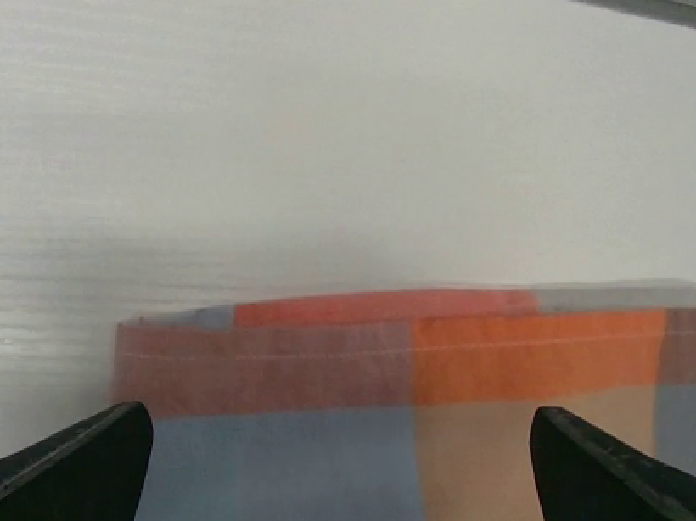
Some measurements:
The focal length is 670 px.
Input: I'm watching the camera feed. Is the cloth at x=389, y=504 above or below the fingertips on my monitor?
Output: Below.
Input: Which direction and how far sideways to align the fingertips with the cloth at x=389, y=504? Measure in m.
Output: Right by 0.013 metres.
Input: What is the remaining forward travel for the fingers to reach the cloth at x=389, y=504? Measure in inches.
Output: Approximately 0.6 inches.
